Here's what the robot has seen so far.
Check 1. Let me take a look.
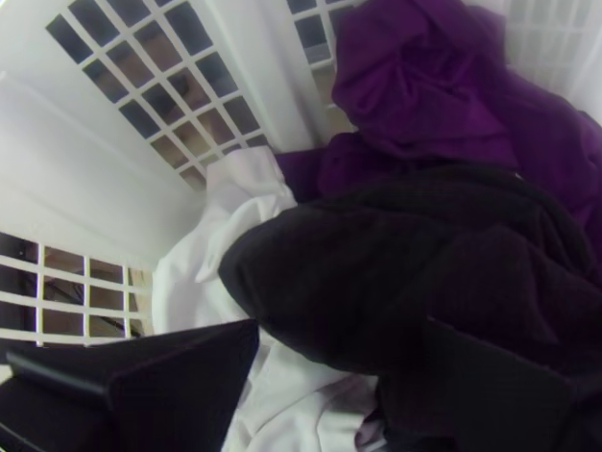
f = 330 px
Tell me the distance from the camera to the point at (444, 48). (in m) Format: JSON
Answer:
{"answer_m": 0.156}
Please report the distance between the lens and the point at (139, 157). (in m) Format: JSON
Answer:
{"answer_m": 0.226}
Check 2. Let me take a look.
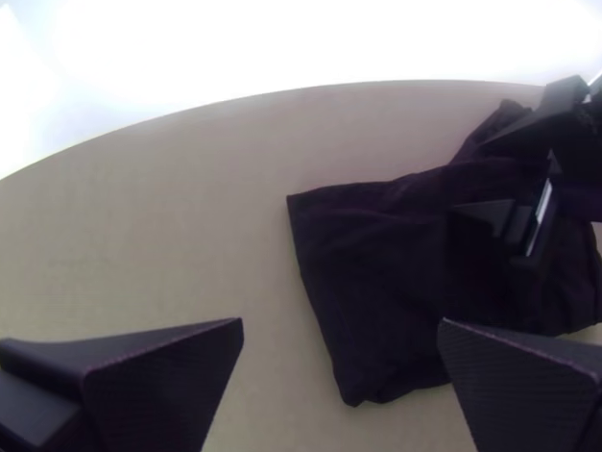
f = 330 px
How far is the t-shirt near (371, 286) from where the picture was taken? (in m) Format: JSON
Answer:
{"answer_m": 0.263}
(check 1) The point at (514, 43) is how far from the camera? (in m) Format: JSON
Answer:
{"answer_m": 0.187}
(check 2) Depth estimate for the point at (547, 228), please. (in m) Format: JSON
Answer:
{"answer_m": 0.187}
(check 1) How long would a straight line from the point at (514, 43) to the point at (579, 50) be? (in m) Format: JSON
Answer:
{"answer_m": 0.076}
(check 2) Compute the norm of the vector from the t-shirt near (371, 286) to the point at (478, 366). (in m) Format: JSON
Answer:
{"answer_m": 0.190}
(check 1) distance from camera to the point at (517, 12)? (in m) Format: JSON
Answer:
{"answer_m": 0.162}
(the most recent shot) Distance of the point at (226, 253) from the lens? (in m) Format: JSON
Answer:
{"answer_m": 0.287}
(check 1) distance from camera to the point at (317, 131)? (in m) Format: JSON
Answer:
{"answer_m": 0.248}
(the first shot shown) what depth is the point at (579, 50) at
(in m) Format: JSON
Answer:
{"answer_m": 0.178}
